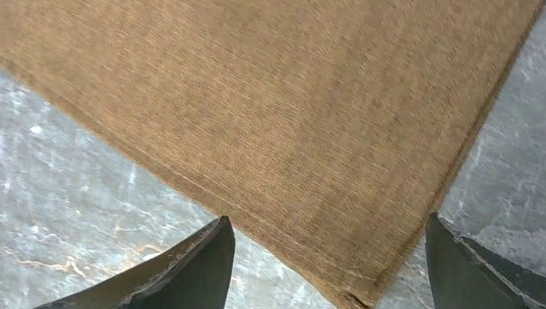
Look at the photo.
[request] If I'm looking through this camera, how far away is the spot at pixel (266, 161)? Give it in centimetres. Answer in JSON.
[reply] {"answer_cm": 19.8}
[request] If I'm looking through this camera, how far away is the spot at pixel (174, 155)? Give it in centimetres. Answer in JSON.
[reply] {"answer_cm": 22.5}
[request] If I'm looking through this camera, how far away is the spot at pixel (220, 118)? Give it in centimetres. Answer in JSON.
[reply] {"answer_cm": 21.1}
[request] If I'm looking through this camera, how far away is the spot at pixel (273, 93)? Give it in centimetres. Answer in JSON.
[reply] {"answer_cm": 19.6}
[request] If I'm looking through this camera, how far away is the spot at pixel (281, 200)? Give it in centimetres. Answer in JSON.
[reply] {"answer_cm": 19.4}
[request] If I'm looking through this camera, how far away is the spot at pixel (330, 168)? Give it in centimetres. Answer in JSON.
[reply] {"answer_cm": 18.2}
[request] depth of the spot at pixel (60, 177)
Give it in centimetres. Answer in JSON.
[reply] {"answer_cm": 26.8}
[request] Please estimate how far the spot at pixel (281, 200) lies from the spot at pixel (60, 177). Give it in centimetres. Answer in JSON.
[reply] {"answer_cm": 14.4}
